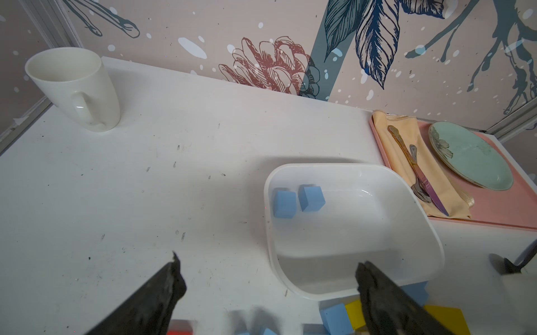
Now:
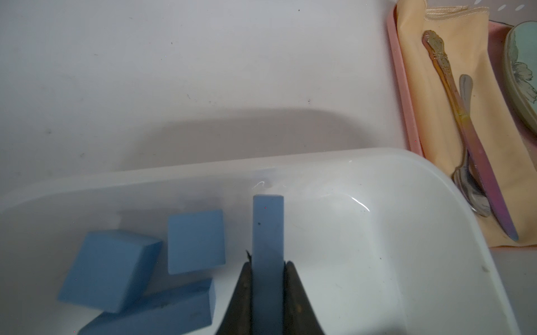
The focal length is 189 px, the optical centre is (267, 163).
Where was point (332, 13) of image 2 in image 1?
[343, 118]
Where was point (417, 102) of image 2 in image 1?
[389, 155]
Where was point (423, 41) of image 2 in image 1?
[388, 130]
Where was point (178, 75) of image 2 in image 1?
[286, 142]
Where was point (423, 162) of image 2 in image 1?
[388, 169]
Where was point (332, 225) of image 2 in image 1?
[358, 202]
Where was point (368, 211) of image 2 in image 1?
[373, 196]
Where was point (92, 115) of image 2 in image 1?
[259, 155]
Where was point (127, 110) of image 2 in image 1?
[270, 154]
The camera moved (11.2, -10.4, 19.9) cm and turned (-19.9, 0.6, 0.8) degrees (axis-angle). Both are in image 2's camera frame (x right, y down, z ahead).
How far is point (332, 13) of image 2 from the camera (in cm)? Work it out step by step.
In image 1: (343, 118)
Lens distortion: small, but non-square pixels can throw off triangulation
Depth by eye ≈ 22.2 cm
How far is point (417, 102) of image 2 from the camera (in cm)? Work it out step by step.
In image 1: (389, 155)
Lens distortion: small
Without the rotation = (389, 155) rotated by (19.9, -0.6, -0.8) degrees = (395, 84)
Disparity in x = 395 - 417 = -22 px
Pixels from centre = 395 - 267 = 128 px
Depth = (focal length × move right - pixels from centre × move ahead) / disparity = (189 × 11.2 - 128 × 19.9) / (-22) = (2116.8 - 2547.2) / (-22) = -430.4 / (-22) = 19.6 cm
